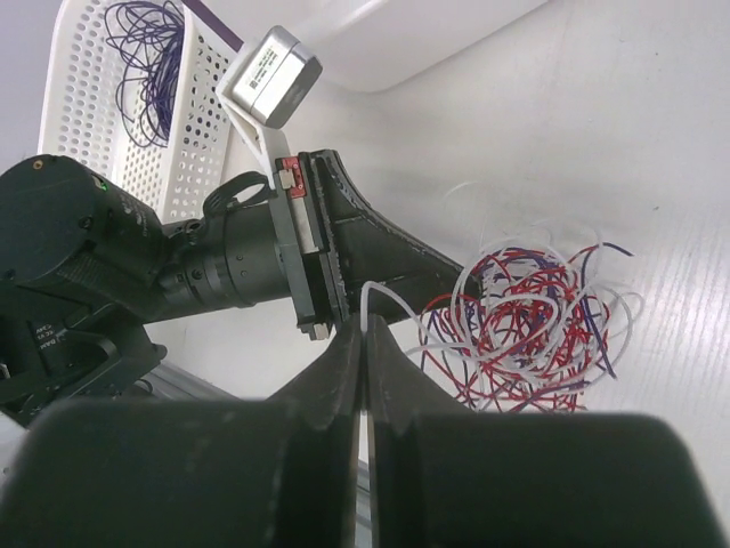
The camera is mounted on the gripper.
Seen from the camera, pixel [205, 303] lies at a depth of twenty-four centimetres.
The estimated depth of pixel [200, 226] from the camera is twenty-four centimetres.
Looking at pixel [119, 148] and pixel [379, 177], the camera sits closer to pixel [379, 177].
